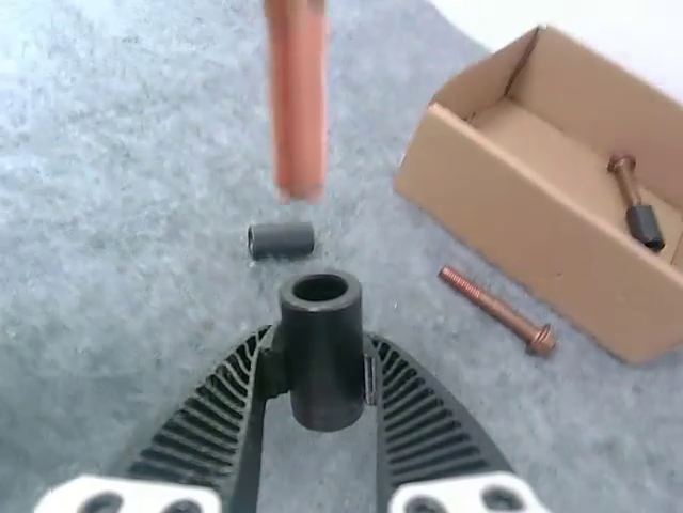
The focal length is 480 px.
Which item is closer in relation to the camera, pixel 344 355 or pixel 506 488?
pixel 506 488

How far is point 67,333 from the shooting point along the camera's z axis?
0.716ft

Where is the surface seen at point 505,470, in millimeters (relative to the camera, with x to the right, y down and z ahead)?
(25, 35, 80)

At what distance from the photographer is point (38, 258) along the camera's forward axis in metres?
0.234

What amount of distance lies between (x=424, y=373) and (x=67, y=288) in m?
0.195

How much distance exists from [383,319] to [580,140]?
26.1 centimetres

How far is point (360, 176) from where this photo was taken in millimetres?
323

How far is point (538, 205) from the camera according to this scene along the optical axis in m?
0.263

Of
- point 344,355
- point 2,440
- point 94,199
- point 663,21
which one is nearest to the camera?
point 344,355

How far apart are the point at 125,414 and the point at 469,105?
298mm

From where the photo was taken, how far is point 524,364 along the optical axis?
10.63 inches

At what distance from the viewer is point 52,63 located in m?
0.312

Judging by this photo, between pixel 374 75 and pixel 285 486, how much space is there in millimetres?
314

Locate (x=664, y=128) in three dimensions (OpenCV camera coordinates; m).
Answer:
(0.236, -0.097, 0.364)

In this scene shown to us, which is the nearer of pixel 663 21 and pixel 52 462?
pixel 52 462

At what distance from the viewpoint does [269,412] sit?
22.1cm

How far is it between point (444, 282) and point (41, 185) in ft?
0.755

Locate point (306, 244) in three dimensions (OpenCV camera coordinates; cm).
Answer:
(-2.5, -0.7, 26.5)

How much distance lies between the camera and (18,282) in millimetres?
225

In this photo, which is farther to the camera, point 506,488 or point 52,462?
point 52,462

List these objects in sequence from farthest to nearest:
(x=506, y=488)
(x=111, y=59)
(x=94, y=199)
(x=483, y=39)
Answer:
(x=483, y=39) > (x=111, y=59) > (x=94, y=199) > (x=506, y=488)

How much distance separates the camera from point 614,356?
29.0 cm

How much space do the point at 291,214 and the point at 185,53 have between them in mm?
159
